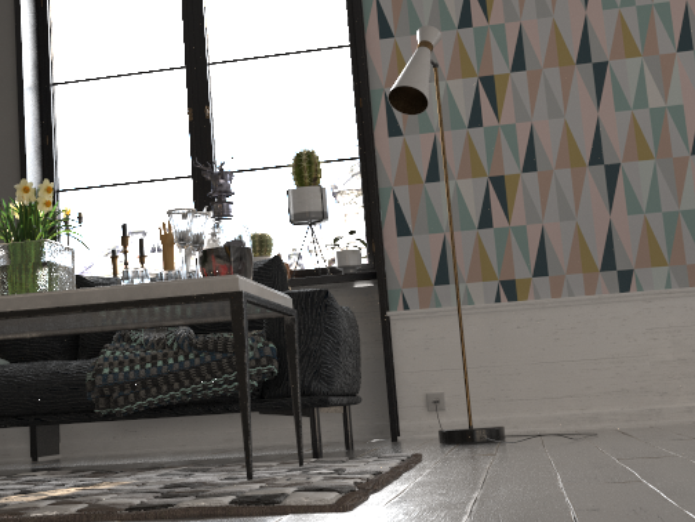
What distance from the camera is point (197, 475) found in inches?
136

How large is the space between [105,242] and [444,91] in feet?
110

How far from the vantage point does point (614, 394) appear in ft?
18.6

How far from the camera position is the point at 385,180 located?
592cm

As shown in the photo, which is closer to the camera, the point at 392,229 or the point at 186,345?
the point at 186,345

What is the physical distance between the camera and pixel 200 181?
6253mm

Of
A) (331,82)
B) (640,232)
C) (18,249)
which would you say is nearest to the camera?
(18,249)

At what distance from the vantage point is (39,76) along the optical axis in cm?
643

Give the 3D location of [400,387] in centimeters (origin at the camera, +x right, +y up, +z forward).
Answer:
(24, -59, 581)

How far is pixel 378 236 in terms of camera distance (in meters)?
5.86

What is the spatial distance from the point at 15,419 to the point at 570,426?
2.58 meters

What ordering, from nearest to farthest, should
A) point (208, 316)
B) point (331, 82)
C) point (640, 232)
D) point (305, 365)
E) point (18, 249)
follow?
point (18, 249) → point (208, 316) → point (305, 365) → point (640, 232) → point (331, 82)

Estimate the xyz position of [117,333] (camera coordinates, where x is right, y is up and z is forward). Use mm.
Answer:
(-866, -274, 4566)

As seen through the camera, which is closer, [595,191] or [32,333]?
[32,333]

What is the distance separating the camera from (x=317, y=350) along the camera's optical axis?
13.9 ft

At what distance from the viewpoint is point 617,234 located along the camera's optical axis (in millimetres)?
5749

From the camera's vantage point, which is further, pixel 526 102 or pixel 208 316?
pixel 526 102

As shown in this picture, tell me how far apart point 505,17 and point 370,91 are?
73 cm

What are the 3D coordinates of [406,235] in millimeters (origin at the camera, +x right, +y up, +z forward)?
(275, 124, 5879)

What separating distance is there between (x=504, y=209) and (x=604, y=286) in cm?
57

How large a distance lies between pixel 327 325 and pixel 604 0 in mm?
2516

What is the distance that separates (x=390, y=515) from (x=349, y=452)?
105 inches

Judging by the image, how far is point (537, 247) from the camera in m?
5.79
